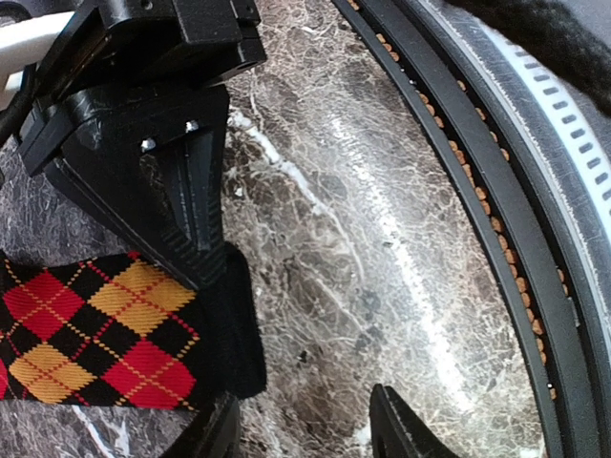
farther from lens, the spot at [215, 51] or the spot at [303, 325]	the spot at [303, 325]
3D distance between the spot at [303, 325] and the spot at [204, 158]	0.080 m
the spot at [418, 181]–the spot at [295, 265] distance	0.071 m
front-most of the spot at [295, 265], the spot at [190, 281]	the spot at [190, 281]
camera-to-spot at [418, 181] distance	0.150 m
